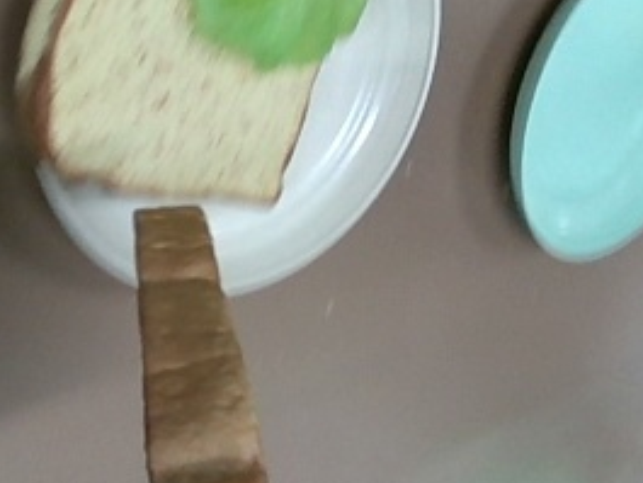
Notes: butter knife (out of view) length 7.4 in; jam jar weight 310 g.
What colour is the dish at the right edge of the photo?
Light turquoise
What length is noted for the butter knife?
7.4 in
What margin of depth does the surface at (x=496, y=476) have over the point at (x=377, y=98)? (Unit: cm) Digits only.
26.0
I'd like the distance from the camera to the point at (x=168, y=76). (Unit: cm) Digits only.
35.9
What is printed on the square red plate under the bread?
The plate under the bread isn't square and red; it's round and white.
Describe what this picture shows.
A blurry view from above shows sliced bread with a green leafy piece on it on a plate, a brown strip-like object reaching up from the bottom edge, and part of another dish at the right.
